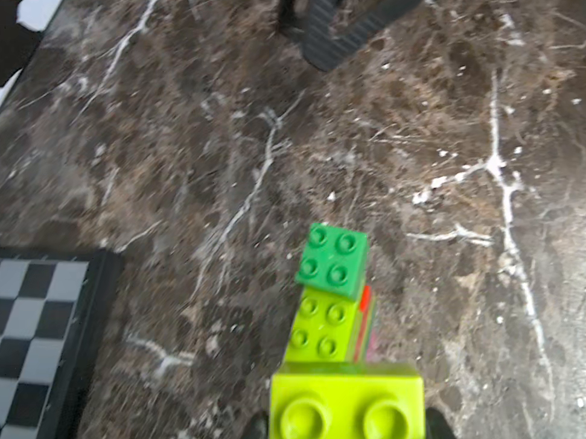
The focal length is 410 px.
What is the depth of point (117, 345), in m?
0.367
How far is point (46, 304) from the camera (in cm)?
36.3
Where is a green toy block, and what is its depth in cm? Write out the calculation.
Position in the image: (333, 262)
Edge pixels: (303, 251), (365, 269)
Apparent size = sqrt((365 - 303)^2 + (269 - 251)^2) = 65 px
True size ≈ 3.4 cm
Depth = focal length * true size / apparent size = 410 * 3.4 / 65 = 21.4 cm
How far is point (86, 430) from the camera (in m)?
0.343
